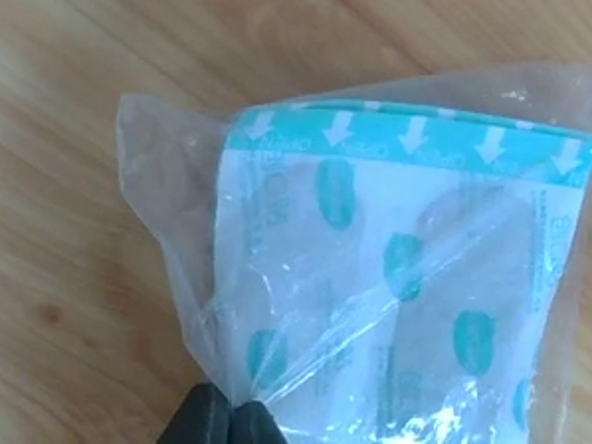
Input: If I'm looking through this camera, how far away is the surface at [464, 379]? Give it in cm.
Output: About 15.3 cm.
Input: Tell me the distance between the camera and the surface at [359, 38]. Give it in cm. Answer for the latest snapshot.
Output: About 14.9 cm.
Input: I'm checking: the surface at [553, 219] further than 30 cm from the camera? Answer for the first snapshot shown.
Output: Nope.
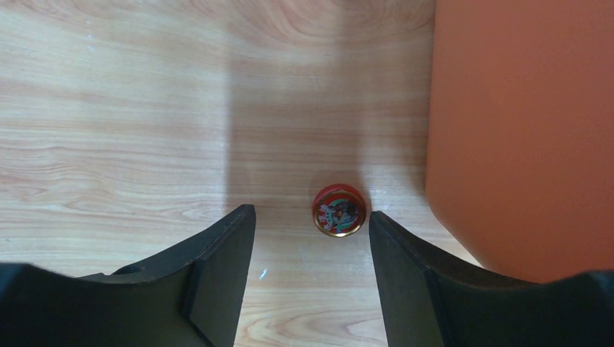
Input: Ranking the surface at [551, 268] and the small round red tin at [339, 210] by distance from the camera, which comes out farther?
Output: The small round red tin at [339, 210].
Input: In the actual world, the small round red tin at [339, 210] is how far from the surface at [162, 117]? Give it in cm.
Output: About 9.1 cm.
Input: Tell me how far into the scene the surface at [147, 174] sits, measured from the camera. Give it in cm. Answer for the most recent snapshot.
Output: About 14.6 cm.
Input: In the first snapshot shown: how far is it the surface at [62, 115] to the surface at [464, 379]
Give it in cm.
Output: About 8.3 cm.
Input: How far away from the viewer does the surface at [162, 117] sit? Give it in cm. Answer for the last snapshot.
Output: About 13.9 cm.
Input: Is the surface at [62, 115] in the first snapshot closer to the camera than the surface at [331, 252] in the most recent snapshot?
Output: Yep.
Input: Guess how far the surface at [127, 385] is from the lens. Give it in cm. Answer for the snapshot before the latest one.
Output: About 14.6 cm.
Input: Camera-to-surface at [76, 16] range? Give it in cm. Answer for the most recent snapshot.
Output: About 12.7 cm.
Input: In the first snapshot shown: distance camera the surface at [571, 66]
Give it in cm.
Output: About 16.0 cm.
